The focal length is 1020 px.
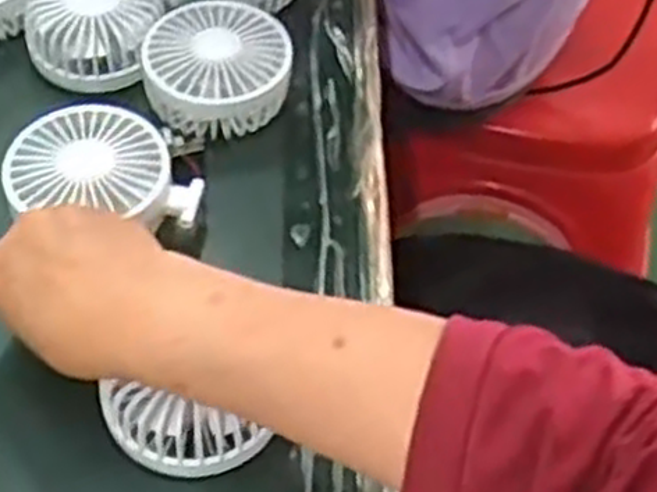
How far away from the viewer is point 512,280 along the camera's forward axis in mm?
854

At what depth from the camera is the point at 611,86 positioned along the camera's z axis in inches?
38.92

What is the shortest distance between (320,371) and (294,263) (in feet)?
0.57

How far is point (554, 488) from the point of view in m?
0.36

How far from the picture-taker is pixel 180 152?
0.59 metres

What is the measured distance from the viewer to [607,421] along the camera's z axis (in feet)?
1.21

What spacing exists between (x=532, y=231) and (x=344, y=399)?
0.68m

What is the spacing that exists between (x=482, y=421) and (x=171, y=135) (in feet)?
0.98

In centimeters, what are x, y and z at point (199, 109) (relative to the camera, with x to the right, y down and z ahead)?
(-7.5, -8.0, 58.5)

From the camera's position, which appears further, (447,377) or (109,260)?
(109,260)

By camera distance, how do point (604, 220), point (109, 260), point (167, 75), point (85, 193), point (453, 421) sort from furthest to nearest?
point (604, 220) > point (167, 75) > point (85, 193) > point (109, 260) > point (453, 421)

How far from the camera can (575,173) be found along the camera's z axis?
39.85 inches

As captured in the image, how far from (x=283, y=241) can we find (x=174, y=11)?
0.17 meters

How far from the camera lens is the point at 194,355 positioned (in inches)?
15.58

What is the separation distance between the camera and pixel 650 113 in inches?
39.07

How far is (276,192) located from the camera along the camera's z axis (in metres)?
0.59

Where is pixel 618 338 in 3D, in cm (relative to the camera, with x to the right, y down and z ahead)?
(22.7, 7.2, 82.9)

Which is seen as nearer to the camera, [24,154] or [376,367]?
[376,367]

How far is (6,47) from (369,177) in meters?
0.26

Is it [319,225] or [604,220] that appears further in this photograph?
[604,220]

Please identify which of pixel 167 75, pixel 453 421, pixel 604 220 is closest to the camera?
pixel 453 421

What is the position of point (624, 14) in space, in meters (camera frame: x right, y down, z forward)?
(0.273, -0.215, 0.965)

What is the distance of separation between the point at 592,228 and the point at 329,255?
1.725 ft
